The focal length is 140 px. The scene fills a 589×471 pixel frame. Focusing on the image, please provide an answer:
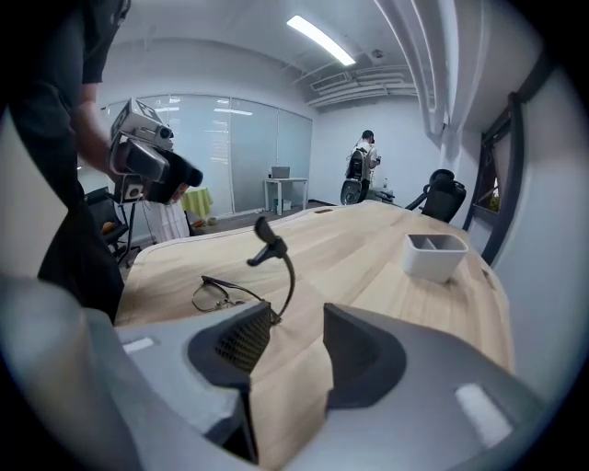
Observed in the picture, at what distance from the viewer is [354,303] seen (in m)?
0.191

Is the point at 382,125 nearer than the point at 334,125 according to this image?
Yes

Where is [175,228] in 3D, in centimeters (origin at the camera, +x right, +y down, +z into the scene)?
(-133.0, -6.9, 125.0)

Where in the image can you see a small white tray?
(434, 256)

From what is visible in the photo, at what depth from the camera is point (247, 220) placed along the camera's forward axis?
8.820 ft

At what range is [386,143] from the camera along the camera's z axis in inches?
92.40

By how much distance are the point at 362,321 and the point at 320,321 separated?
0.368ft

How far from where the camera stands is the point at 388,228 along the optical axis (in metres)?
0.484

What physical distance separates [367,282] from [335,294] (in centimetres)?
7.2

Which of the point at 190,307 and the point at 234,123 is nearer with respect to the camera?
the point at 190,307

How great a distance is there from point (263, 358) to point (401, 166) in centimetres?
345.1

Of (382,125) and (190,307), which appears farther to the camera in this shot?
(382,125)

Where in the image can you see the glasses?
(218, 295)

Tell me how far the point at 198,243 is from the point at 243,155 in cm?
289.4

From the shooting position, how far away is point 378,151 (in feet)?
8.273

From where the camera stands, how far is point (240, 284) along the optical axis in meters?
0.217

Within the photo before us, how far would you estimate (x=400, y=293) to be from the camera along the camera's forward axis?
200 mm

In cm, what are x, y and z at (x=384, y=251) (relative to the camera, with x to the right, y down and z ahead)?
(23.4, 4.4, 33.0)

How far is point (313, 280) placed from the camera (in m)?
0.236
